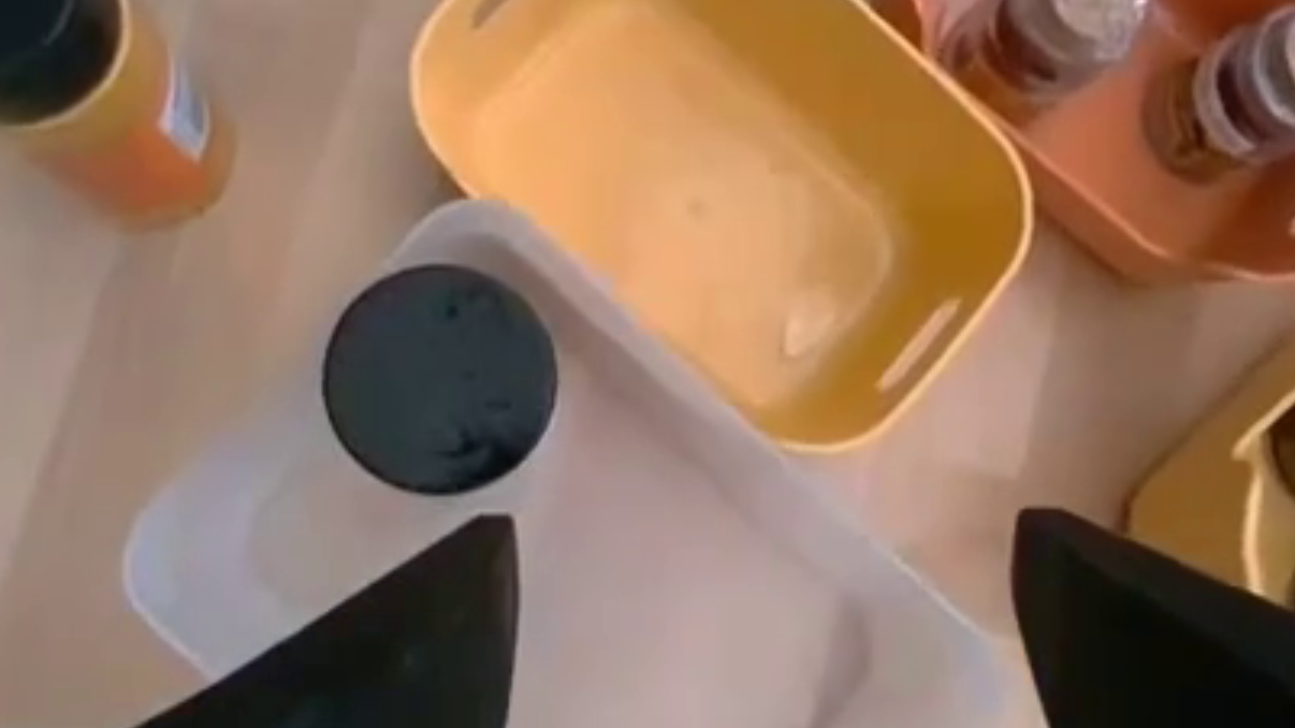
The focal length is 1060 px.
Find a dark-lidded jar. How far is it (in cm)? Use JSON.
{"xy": [439, 378], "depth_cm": 20.2}
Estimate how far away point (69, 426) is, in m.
0.298
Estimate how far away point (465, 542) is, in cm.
9.9
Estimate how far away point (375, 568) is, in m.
0.306
